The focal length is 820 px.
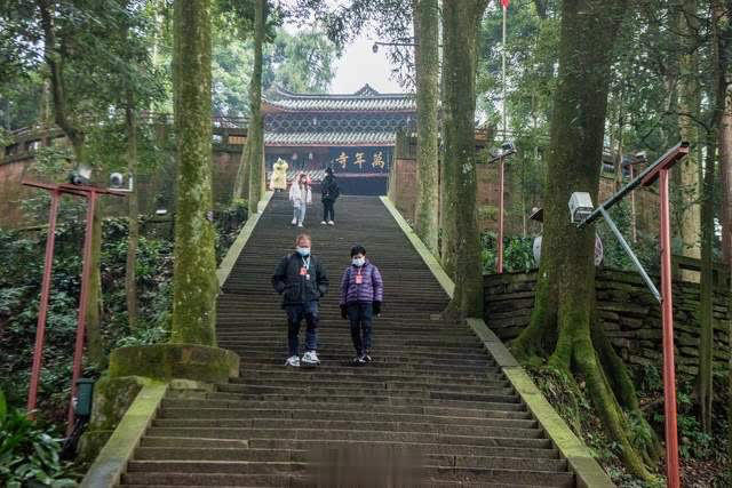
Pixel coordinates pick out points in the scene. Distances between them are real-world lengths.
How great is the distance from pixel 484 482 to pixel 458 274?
5.25m

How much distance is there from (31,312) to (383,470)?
9427 millimetres

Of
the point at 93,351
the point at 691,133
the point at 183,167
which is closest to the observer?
the point at 183,167

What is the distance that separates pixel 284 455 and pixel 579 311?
4.22m

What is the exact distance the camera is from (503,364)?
8984mm

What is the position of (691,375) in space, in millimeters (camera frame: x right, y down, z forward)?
(4280, 1730, 10820)

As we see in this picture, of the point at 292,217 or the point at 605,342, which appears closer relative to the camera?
the point at 605,342

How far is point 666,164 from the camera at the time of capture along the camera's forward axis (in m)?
5.95

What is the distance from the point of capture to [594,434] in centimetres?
824

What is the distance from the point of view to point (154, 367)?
25.1 feet

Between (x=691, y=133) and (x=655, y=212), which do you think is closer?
(x=691, y=133)

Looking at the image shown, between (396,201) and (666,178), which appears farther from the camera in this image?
(396,201)

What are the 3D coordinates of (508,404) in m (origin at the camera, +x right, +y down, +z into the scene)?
(1.38, 1.56, 8.00)

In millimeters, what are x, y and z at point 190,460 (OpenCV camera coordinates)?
(-1349, 1661, 6320)

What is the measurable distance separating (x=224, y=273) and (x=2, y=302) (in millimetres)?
3877

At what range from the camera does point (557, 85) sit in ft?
32.4

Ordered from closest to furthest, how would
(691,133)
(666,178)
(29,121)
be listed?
(666,178)
(691,133)
(29,121)

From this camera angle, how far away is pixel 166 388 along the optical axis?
295 inches

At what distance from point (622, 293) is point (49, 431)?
6.97m

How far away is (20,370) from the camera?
11.9m

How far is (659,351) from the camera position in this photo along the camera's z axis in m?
10.5

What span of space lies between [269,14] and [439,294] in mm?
10111

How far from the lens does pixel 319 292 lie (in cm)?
874
